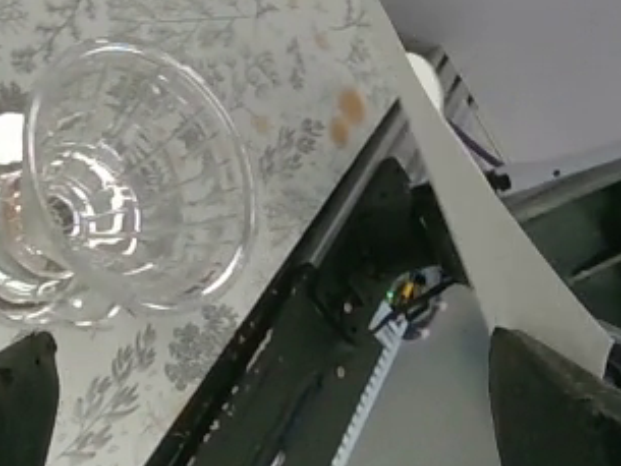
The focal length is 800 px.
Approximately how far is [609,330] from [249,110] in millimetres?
472

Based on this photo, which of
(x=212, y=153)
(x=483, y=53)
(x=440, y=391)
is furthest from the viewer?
(x=483, y=53)

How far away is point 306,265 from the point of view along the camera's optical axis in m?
0.667

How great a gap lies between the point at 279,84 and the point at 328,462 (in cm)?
32.0

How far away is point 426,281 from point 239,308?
9.92 inches

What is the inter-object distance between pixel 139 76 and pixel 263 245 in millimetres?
331

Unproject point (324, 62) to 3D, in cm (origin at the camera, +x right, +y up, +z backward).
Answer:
(1.3, 16.1, -75.4)

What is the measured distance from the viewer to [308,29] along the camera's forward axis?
0.746 m

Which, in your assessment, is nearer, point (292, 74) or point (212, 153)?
point (212, 153)

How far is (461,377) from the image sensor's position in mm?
804

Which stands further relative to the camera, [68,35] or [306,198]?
[306,198]

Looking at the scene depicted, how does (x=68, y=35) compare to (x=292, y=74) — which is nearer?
(x=68, y=35)

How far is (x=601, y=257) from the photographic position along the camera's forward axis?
23.0cm

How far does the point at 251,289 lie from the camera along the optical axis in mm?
614

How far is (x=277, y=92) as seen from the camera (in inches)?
27.17

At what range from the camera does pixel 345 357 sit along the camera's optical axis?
671 millimetres

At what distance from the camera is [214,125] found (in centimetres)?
32.7

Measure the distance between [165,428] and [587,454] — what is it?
453 millimetres

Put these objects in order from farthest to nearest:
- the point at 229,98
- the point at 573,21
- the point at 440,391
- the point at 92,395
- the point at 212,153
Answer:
1. the point at 573,21
2. the point at 440,391
3. the point at 229,98
4. the point at 92,395
5. the point at 212,153

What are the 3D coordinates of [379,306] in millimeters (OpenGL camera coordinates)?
(61, -65, -717)

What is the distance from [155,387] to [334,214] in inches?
10.02

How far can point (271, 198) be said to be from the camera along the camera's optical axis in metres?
0.655

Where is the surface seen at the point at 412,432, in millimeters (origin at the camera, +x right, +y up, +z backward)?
(91, -179, -720)
